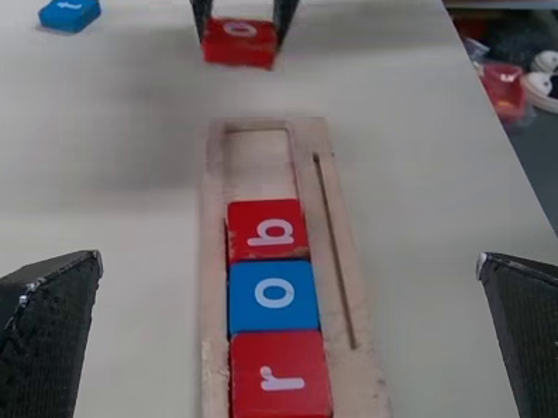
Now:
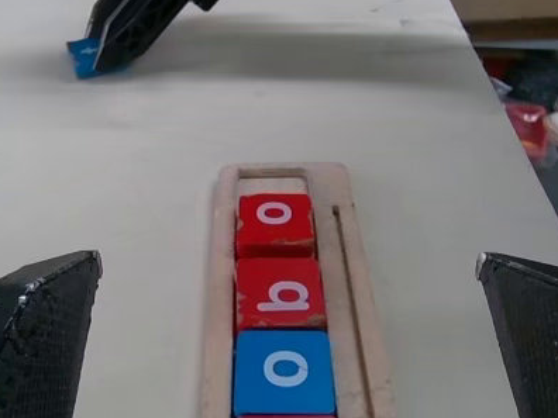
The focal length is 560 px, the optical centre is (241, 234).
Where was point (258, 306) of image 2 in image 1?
[248, 241]
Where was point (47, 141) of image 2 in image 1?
[42, 103]
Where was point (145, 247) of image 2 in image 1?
[142, 195]
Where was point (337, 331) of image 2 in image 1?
[319, 260]
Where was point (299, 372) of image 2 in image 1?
[286, 295]
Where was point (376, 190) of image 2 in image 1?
[353, 139]
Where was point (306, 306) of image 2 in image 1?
[291, 240]
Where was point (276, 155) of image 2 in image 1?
[260, 110]
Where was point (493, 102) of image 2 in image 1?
[462, 55]
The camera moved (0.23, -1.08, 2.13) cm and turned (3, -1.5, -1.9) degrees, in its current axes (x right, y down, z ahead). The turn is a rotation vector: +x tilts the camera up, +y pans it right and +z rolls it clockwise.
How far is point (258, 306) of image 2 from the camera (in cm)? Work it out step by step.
In image 1: (248, 241)
Lens distortion: small
Without the rotation = (248, 241) rotated by (-3, 1.5, 1.9) degrees = (262, 271)
Disparity in y = 271 − 306 = -35 px
Pixels from centre = 271 − 234 = 37 px
Depth = (focal length × move down − pixels from centre × move ahead) ÷ disparity = (560 × (-1.08) − 37 × 2.13) ÷ (-35) = (-604.8 − 78.81) ÷ (-35) = -683.61 ÷ (-35) = 19.5 cm
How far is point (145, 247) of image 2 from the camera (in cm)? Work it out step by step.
In image 1: (142, 195)
Lens distortion: small
Without the rotation = (142, 195) rotated by (-3, 1.5, 1.9) degrees = (158, 221)
Disparity in y = 221 − 247 = -26 px
Pixels from centre = 221 − 234 = -13 px
Depth = (focal length × move down − pixels from centre × move ahead) ÷ disparity = (560 × (-1.08) − (-13) × 2.13) ÷ (-26) = (-604.8 − (-27.69)) ÷ (-26) = -577.11 ÷ (-26) = 22.2 cm
